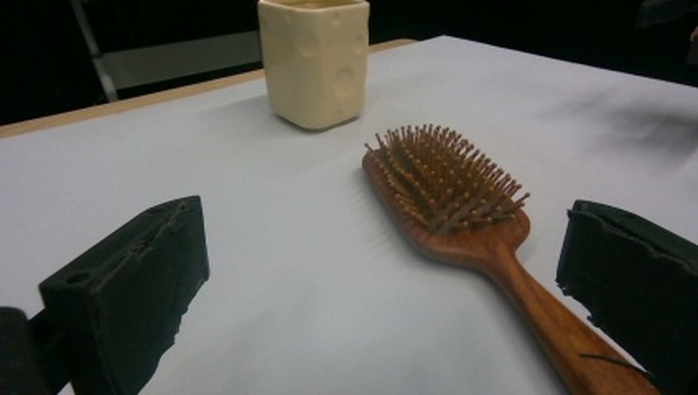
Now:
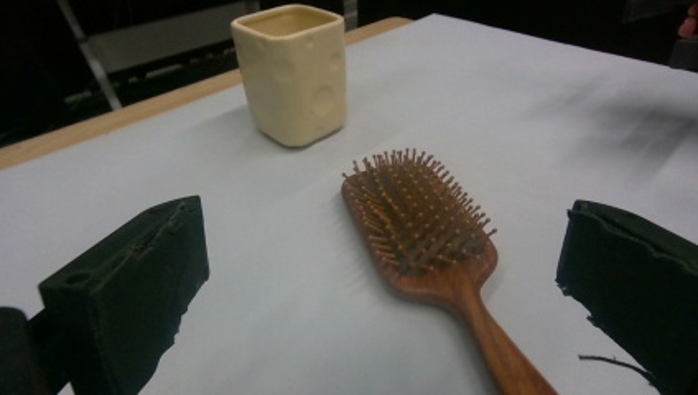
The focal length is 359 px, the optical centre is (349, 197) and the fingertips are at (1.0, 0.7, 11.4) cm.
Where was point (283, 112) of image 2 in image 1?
[304, 90]
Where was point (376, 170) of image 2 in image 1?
[400, 137]
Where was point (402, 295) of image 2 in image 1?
[431, 256]
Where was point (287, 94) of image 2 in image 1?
[309, 70]
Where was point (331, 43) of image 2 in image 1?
[356, 25]
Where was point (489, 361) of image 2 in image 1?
[534, 315]
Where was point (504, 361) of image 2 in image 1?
[551, 314]
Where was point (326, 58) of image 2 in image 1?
[351, 39]
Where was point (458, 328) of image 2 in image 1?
[492, 289]
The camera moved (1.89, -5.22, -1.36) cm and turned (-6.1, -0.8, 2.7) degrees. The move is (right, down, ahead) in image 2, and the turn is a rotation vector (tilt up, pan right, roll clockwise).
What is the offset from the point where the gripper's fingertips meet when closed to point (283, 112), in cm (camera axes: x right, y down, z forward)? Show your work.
Same point in image 1: (304, 90)
Lens distortion: small
With the camera's turn undone = (304, 90) rotated by (6.1, 0.8, -2.7) degrees = (301, 49)
Shift in y = 49 - 112 = -63 px
Pixels from centre = 49 - 197 = -148 px
Depth = (focal length × move down - pixels from centre × move ahead) / shift = (359 × (-5.22) - (-148) × (-1.36)) / (-63) = (-1873.98 - 201.28) / (-63) = -2075.26 / (-63) = 32.9 cm
Right of the camera = (x - centre x) × depth / focal length = (283 - 349) × 32.9 / 359 = -6.0 cm
Down from the camera = (y - centre y) × depth / focal length = (112 - 197) × 32.9 / 359 = -7.8 cm
Offset = (right, down, depth) - fingertips = (-6.0, -7.8, 32.9) - (1.0, 0.7, 11.4) = (-7.0, -8.5, 21.5) cm
Between the fingers? no
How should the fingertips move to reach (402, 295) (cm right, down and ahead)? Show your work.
Same point in image 1: (431, 256)
Lens distortion: small
With the camera's turn undone = (431, 256) rotated by (6.1, 0.8, -2.7) degrees = (437, 213)
Shift in y = 213 - 295 = -82 px
Pixels from centre = 213 - 197 = 16 px
Depth = (focal length × move down - pixels from centre × move ahead) / shift = (359 × (-5.22) - 16 × (-1.36)) / (-82) = (-1873.98 - (-21.76)) / (-82) = -1852.22 / (-82) = 22.6 cm
Right of the camera = (x - centre x) × depth / focal length = (402 - 349) × 22.6 / 359 = 3.3 cm
Down from the camera = (y - centre y) × depth / focal length = (295 - 197) × 22.6 / 359 = 6.2 cm
Offset = (right, down, depth) - fingertips = (3.3, 6.2, 22.6) - (1.0, 0.7, 11.4) = (2.3, 5.5, 11.2) cm
Between the fingers? no
